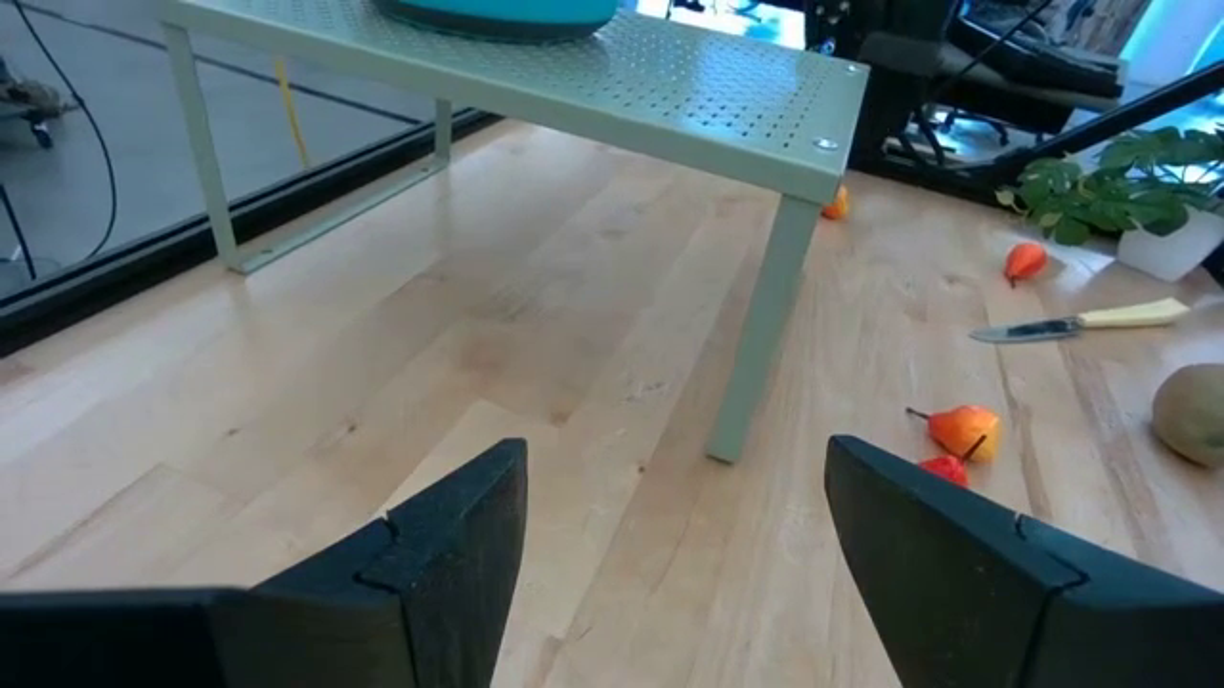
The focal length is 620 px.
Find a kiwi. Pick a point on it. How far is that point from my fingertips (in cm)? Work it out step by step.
Where the fingertips would meet: at (673, 459), depth ≈ 11.0 cm
Kiwi: at (1188, 404), depth ≈ 35.0 cm
Forward = object depth - fingertip depth = 35.0 - 11.0 = 24.0 cm
Right of the fingertips ≈ 31.6 cm
Down from the fingertips ≈ 1.1 cm
Total distance = sqrt(forward^2 + right^2 + down^2) = sqrt(24.0^2 + 31.6^2 + 1.1^2) = 39.7 cm
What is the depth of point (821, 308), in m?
0.438
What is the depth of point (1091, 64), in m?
0.901
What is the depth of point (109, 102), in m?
2.569
